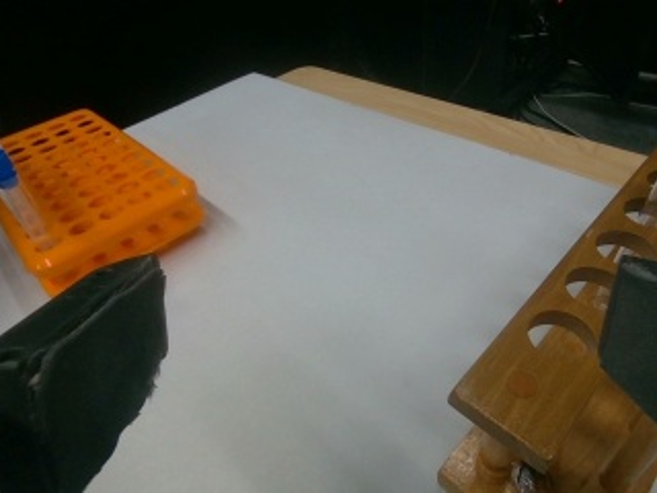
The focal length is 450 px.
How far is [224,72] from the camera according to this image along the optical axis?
1.289 m

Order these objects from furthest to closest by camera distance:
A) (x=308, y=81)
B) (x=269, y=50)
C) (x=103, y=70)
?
(x=269, y=50) → (x=103, y=70) → (x=308, y=81)

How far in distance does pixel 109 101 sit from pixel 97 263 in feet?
2.871

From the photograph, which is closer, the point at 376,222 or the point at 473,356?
the point at 473,356

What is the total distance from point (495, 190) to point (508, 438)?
0.266 metres

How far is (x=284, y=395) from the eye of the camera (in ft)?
0.823

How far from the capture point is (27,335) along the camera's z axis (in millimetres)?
59

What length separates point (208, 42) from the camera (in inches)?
47.82

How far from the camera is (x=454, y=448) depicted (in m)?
0.203

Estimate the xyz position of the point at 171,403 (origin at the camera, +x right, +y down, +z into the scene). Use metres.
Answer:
(-0.089, 0.090, 0.255)

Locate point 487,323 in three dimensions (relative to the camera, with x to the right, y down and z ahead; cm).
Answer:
(9.7, 4.7, 26.9)

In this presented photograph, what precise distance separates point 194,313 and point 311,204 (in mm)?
137

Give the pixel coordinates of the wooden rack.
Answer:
(567,339)

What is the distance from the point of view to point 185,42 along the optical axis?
3.797 ft

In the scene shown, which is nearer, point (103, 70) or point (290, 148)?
point (290, 148)

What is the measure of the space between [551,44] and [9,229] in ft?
6.414

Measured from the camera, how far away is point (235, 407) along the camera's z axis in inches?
9.80

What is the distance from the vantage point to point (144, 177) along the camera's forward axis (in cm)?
35.9
